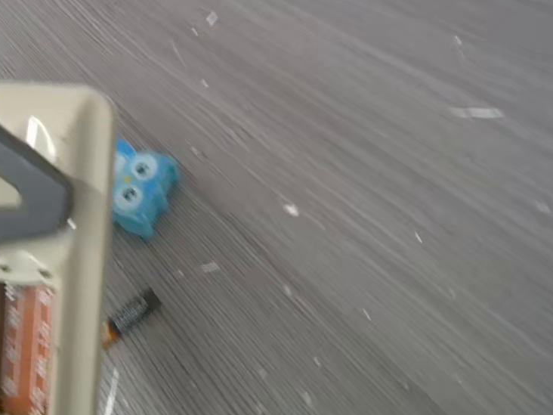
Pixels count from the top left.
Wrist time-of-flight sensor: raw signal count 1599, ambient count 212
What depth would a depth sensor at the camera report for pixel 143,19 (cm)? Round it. Roughly 42 centimeters.
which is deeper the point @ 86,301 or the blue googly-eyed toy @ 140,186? The blue googly-eyed toy.
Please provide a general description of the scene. A small owl-like figure and a dark cylindrical object resembling a battery, with an orange end, rest on a streaked surface. A beige object with a dark grey part and an orange-red section with white markings occupies the left edge. The remainder of the view is largely empty, and the image is somewhat blurred.
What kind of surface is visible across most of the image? A grey, streaked surface with pale flecks.
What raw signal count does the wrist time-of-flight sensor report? 1599 counts.
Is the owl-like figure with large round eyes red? No, the owl-like figure is blue.
